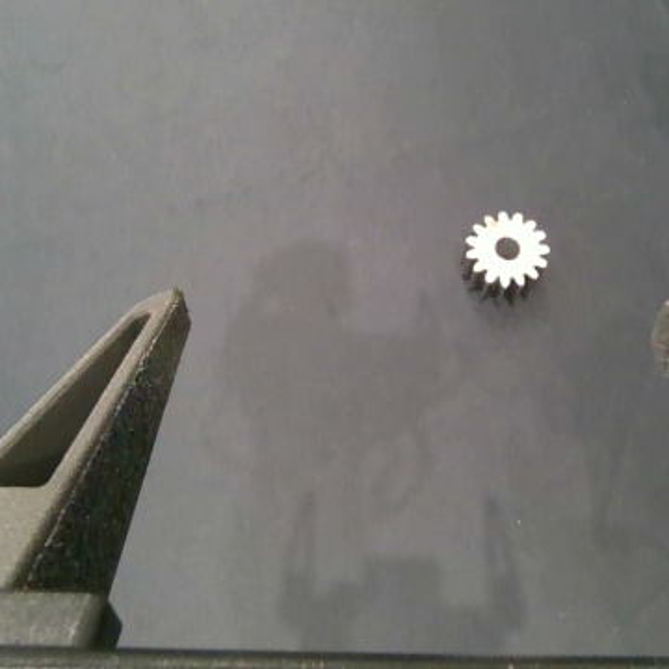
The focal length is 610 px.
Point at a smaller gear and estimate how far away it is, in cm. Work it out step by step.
Location: (506, 253)
Opposite edges: (482, 294), (525, 220)
Size in the image = √((525 - 482)² + (294 - 220)²) = 86 px
Physical size ≈ 5.3 cm
Distance from the camera = focal length · physical size / size in the image = 610 · 5.3 / 86 = 37.6 cm
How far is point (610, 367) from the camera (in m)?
0.378
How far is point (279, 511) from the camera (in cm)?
35.5
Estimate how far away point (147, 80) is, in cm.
45.1
